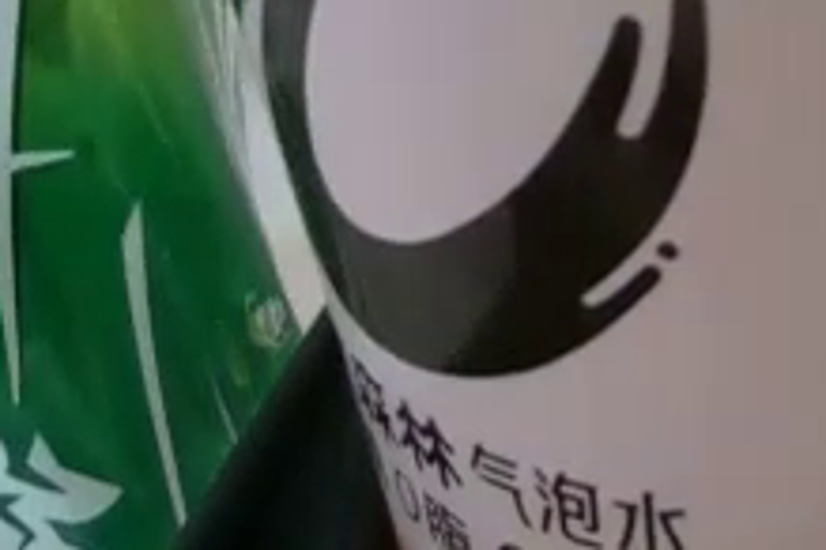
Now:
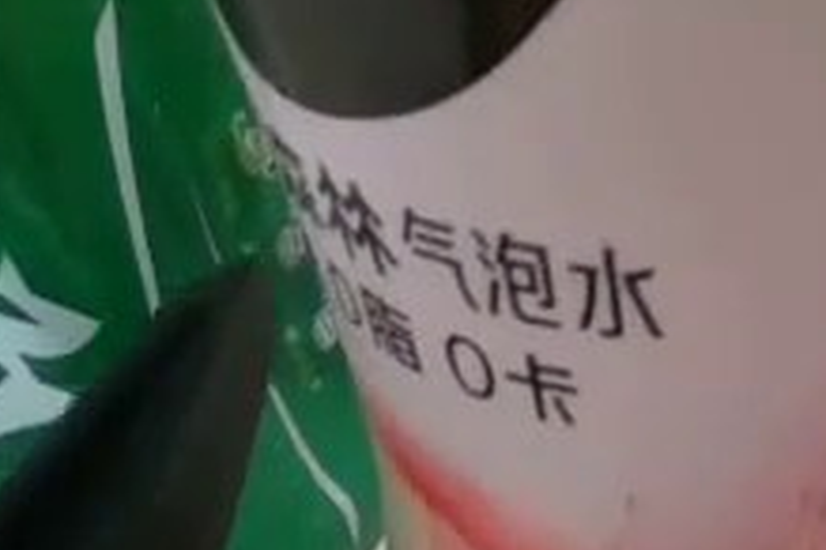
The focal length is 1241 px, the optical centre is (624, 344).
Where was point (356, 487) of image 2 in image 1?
out of view
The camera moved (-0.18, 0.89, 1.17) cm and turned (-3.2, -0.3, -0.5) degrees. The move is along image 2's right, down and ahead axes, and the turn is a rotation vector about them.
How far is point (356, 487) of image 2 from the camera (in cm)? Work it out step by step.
In image 1: out of view, so can't triangulate
Depth ≈ 14.5 cm
